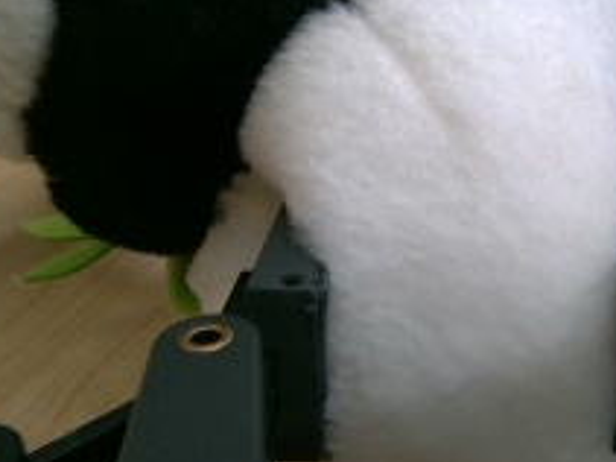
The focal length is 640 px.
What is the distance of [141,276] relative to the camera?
23.6cm

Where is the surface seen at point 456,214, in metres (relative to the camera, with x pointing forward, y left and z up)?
(0.075, -0.018, 0.002)

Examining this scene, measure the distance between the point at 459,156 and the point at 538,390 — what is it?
0.031 m

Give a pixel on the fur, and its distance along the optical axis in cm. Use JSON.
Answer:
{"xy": [474, 168], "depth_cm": 7.4}

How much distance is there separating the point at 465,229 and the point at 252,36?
1.51 inches

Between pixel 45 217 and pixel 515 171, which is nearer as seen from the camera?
pixel 515 171

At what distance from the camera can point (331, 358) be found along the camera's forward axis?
78 millimetres

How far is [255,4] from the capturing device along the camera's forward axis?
85 millimetres

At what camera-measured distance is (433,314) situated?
7.6 centimetres

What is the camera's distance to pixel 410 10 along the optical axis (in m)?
0.078

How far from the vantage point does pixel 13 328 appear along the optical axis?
0.208m

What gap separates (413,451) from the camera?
0.259ft

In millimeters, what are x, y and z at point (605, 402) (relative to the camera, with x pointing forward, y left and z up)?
(78, -38, -22)

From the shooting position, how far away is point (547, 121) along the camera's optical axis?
0.246 ft

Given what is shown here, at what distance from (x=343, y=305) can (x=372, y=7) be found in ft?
0.124

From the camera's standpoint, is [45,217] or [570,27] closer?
[570,27]

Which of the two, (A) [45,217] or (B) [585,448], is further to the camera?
(A) [45,217]

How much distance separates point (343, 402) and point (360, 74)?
0.041m
